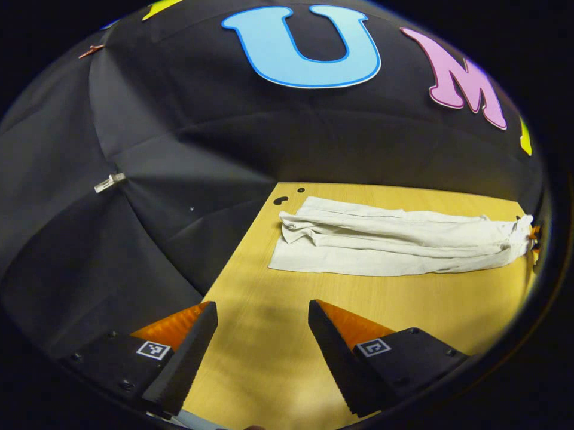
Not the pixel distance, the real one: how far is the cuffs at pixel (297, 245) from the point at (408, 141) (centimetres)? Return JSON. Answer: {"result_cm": 37.8}
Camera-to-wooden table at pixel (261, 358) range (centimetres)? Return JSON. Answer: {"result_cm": 19.0}
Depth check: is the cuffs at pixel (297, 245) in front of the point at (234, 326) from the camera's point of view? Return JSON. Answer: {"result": false}
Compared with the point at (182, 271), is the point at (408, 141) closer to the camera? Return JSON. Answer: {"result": true}
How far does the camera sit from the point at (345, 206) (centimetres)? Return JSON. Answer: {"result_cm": 46.7}
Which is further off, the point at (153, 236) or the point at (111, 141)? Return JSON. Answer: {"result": "point at (153, 236)"}
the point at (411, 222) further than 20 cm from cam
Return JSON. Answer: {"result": true}
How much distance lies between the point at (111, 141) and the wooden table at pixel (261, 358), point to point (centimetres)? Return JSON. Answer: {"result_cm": 70.7}
